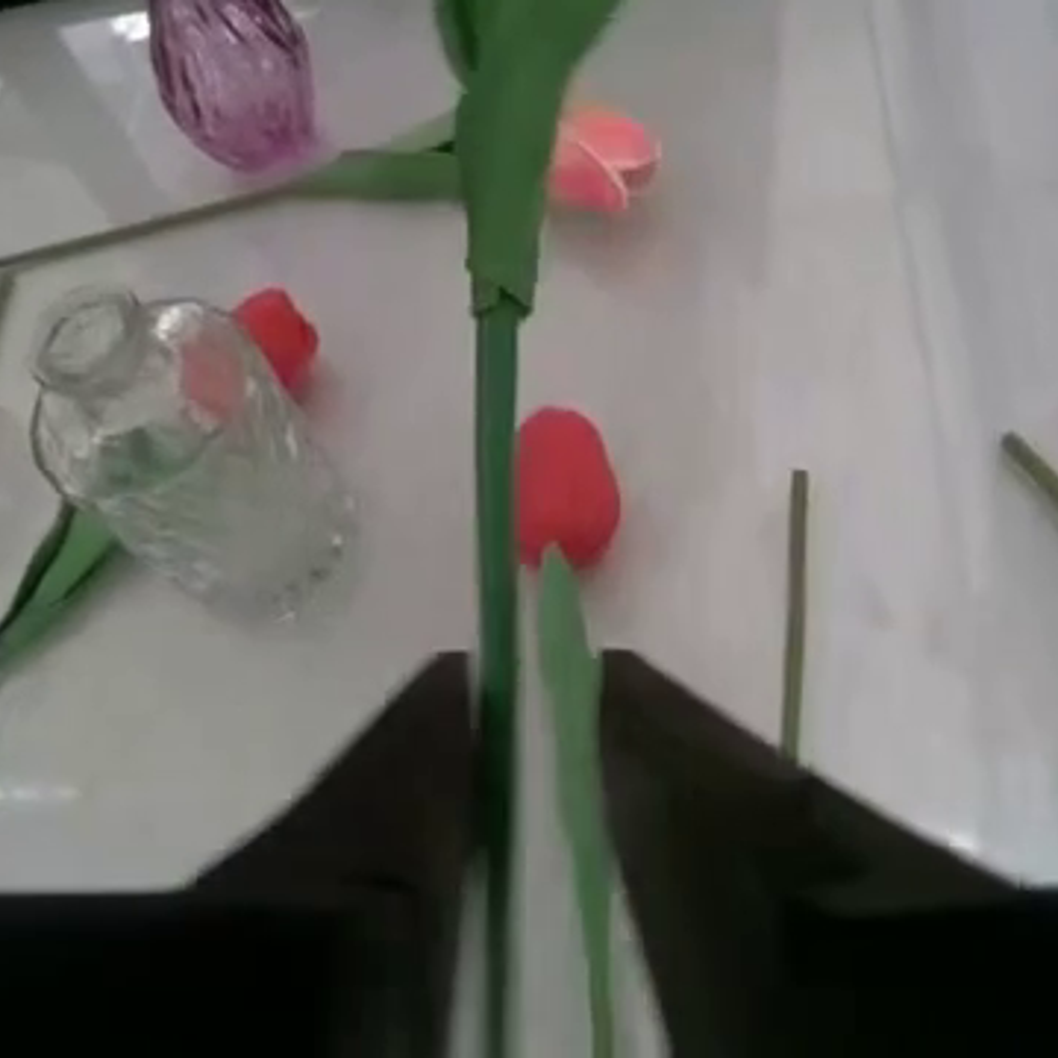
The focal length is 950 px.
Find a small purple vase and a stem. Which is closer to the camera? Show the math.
Small purple vase: at (233, 72), depth ≈ 34.9 cm
Stem: at (1024, 456), depth ≈ 25.5 cm
Compare the depths: 25.5 < 34.9
Closer to the camera: stem
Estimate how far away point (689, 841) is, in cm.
7.1
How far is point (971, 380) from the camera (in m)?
0.27
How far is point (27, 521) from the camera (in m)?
0.34
